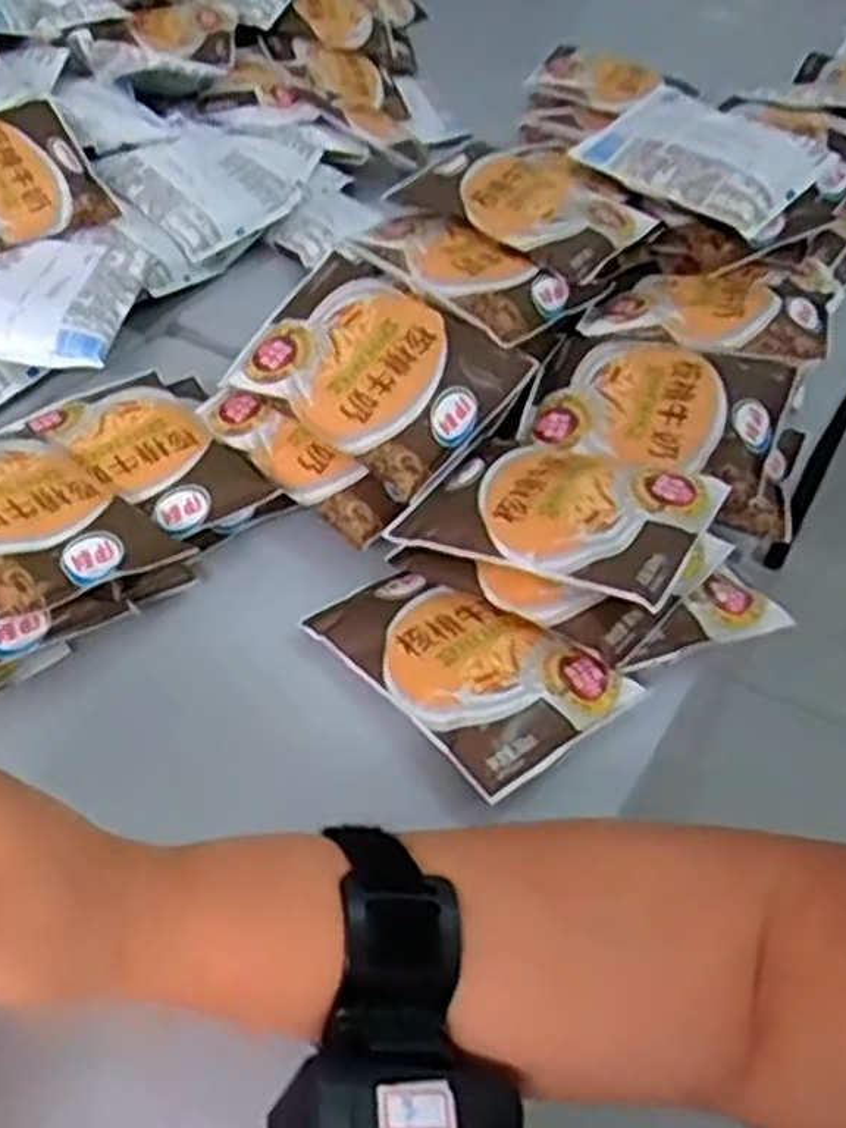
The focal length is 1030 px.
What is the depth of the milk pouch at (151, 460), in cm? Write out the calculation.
Opposite edges: (24, 421), (279, 494)
Physical size ≈ 13.6 cm
Size in the image = √((279 − 24)² + (494 − 421)²) = 265 px
Distance = focal length × physical size ÷ size in the image = 1030 × 13.6 ÷ 265 = 52.9 cm
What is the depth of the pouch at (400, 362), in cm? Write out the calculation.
Opposite edges: (281, 306), (477, 439)
Physical size ≈ 12.3 cm
Size in the image = √((477 − 281)² + (439 − 306)²) = 237 px
Distance = focal length × physical size ÷ size in the image = 1030 × 12.3 ÷ 237 = 53.5 cm
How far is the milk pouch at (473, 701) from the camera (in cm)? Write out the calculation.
Opposite edges: (302, 625), (644, 694)
Physical size ≈ 15.8 cm
Size in the image = √((644 − 302)² + (694 − 625)²) = 349 px
Distance = focal length × physical size ÷ size in the image = 1030 × 15.8 ÷ 349 = 46.6 cm
